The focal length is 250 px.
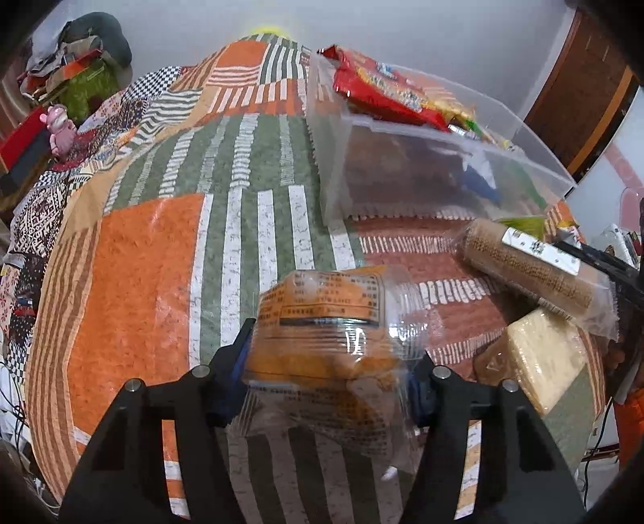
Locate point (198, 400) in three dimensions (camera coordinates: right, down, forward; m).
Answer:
(-0.039, 0.043, 0.061)

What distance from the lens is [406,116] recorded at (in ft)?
0.36

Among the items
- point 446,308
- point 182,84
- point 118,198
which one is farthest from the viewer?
point 182,84

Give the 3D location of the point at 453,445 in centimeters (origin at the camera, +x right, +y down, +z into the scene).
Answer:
(3.4, 4.8, 4.4)

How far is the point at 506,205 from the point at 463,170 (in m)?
0.08

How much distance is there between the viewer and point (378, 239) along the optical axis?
15.5 centimetres

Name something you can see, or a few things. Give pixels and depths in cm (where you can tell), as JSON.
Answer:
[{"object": "round biscuit roll", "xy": [527, 265], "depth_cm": 11.2}, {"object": "red noodle packet", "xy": [381, 92], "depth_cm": 10.7}, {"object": "clear plastic bin", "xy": [442, 161]}, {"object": "pale wafer pack", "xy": [547, 359]}]

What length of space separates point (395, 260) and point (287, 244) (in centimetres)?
6.7

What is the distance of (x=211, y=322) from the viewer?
0.418 ft

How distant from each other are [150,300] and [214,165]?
0.390 feet

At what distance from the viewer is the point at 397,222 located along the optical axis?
16.6 cm

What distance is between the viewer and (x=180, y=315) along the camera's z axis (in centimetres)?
12.5

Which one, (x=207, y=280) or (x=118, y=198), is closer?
(x=207, y=280)

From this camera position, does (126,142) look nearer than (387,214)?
No

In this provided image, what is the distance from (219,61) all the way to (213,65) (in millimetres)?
23

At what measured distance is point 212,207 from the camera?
0.534ft

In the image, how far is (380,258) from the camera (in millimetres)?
147

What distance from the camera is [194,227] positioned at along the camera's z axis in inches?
6.01
